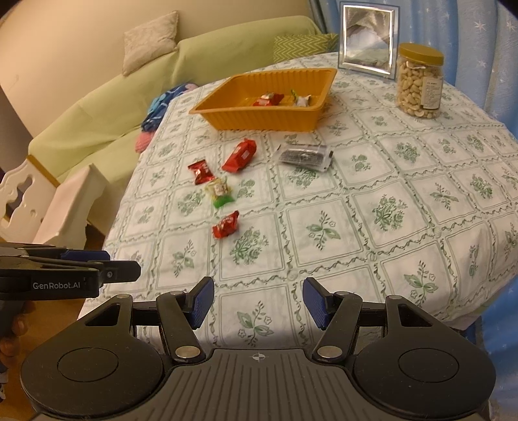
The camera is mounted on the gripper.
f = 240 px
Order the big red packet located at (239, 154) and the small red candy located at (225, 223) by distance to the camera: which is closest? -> The nearer one is the small red candy.
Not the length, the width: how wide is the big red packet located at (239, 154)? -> Around 3.2 cm across.
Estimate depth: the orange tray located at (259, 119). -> I'd say 41.8 cm.
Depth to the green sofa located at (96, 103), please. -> Estimated at 138.6 cm.
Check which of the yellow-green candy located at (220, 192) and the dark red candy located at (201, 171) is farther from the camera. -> It's the dark red candy.
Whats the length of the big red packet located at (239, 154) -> Roughly 6.4 cm.
